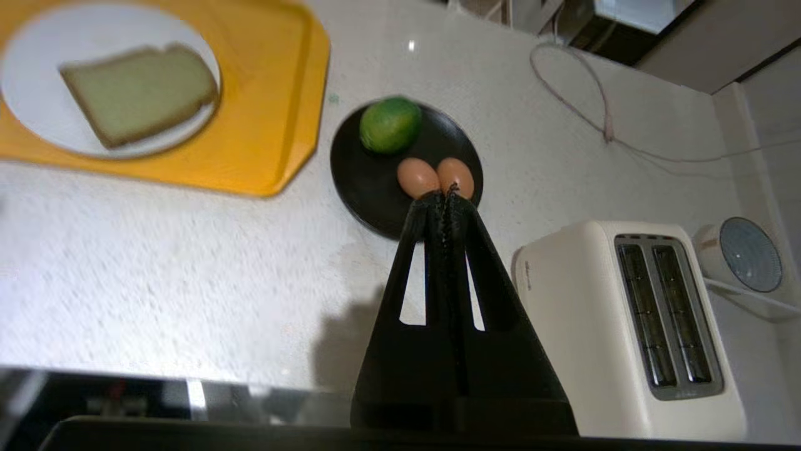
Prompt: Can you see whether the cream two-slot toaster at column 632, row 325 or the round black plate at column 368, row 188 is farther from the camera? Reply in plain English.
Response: Depth comparison of the cream two-slot toaster at column 632, row 325 and the round black plate at column 368, row 188: the farther is the round black plate.

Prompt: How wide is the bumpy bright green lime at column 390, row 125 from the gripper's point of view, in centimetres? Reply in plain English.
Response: The width across the bumpy bright green lime at column 390, row 125 works out to 7.3 cm.

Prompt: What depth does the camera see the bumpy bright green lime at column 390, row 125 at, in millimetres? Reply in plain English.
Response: The camera sees the bumpy bright green lime at column 390, row 125 at a depth of 466 mm.

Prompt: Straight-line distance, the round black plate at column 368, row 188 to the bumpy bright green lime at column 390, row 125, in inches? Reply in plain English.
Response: The direct distance between the round black plate at column 368, row 188 and the bumpy bright green lime at column 390, row 125 works out to 3.1 in.

